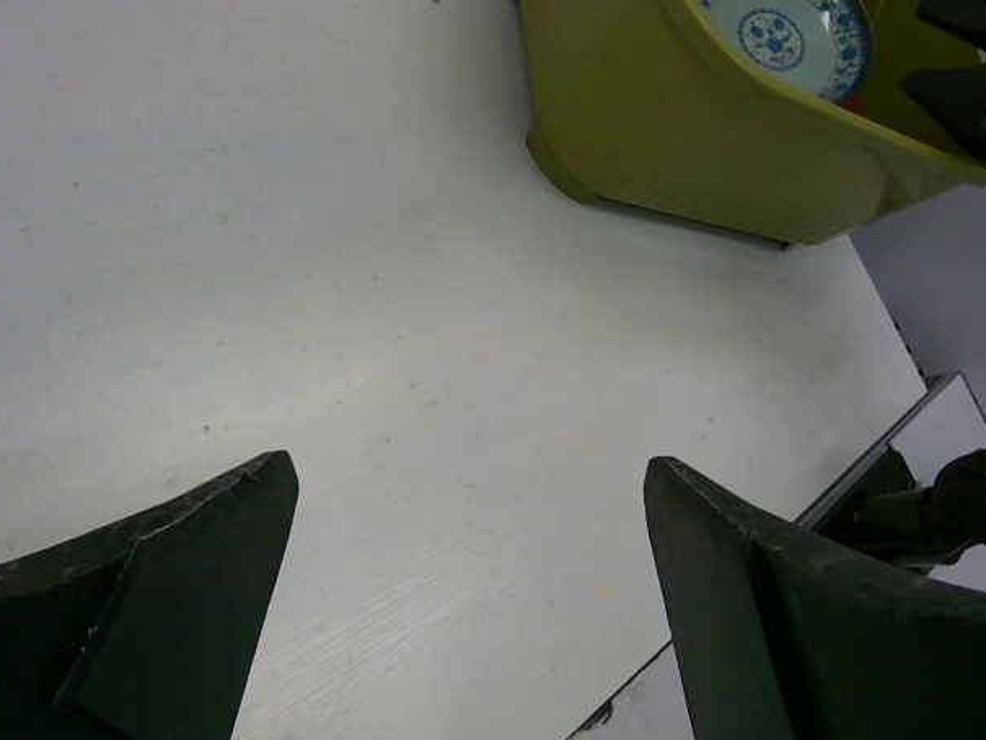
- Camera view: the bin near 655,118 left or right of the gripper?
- Right.
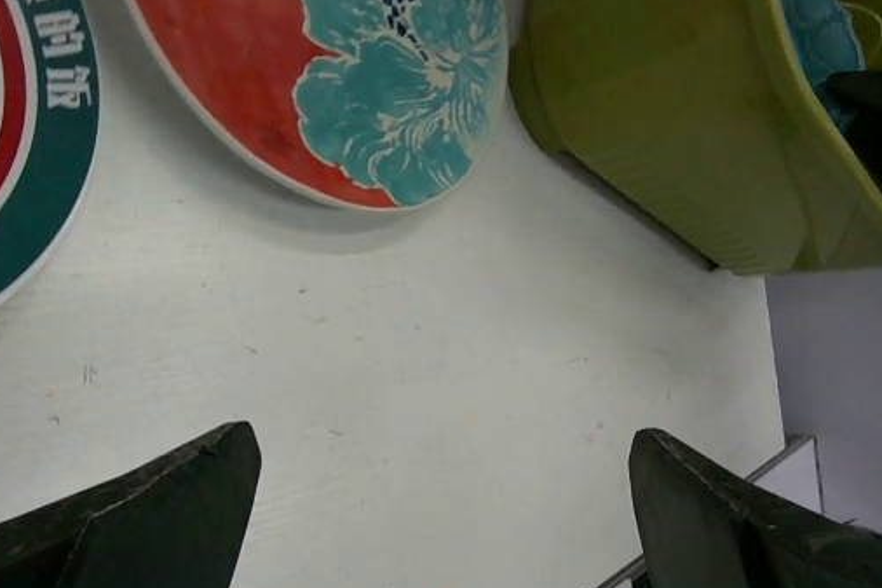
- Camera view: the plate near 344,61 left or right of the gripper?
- Left.
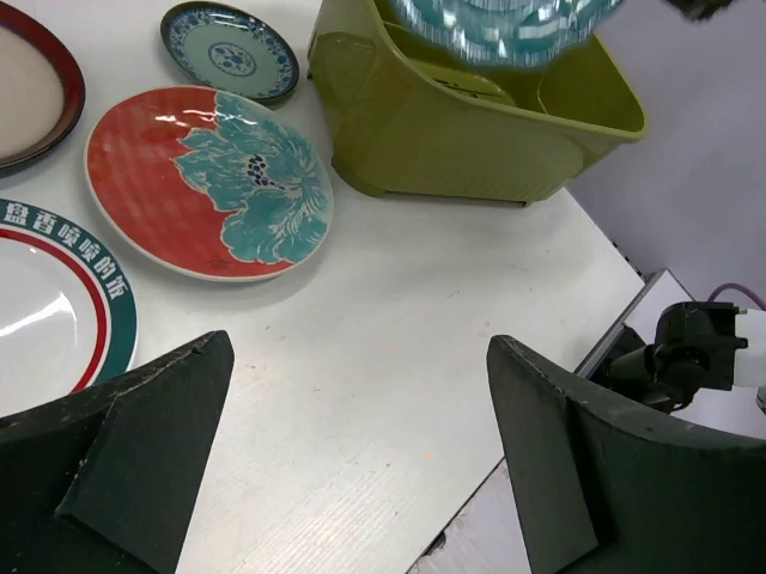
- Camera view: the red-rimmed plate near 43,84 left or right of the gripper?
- Left.
